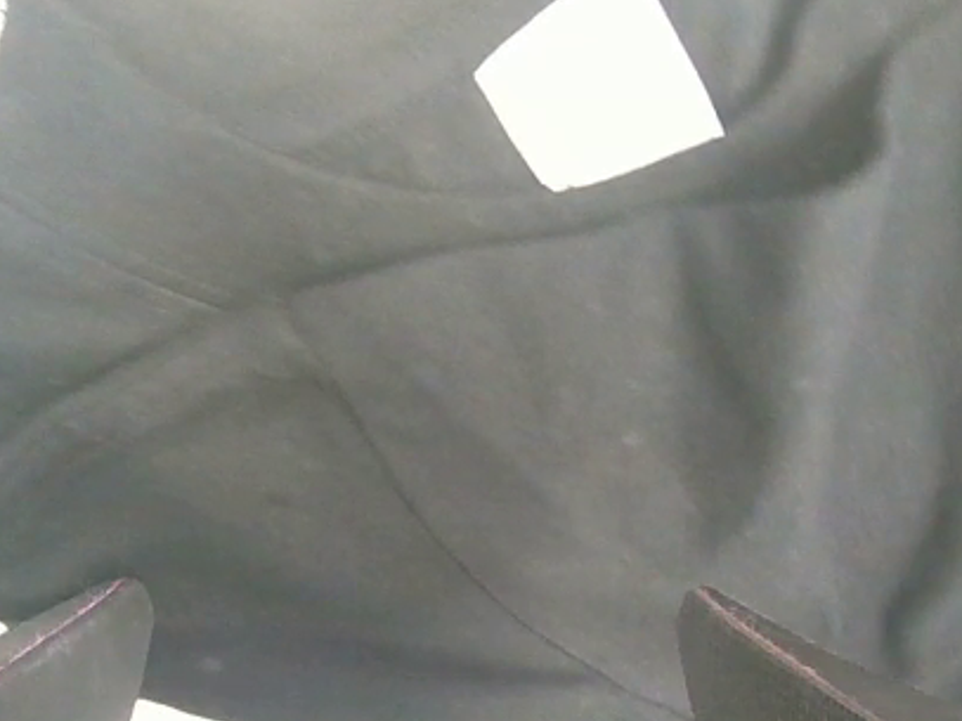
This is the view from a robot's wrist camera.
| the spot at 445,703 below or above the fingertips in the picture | Below. |
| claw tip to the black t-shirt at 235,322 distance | 0.053 m. |
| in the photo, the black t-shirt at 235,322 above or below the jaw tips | Above. |
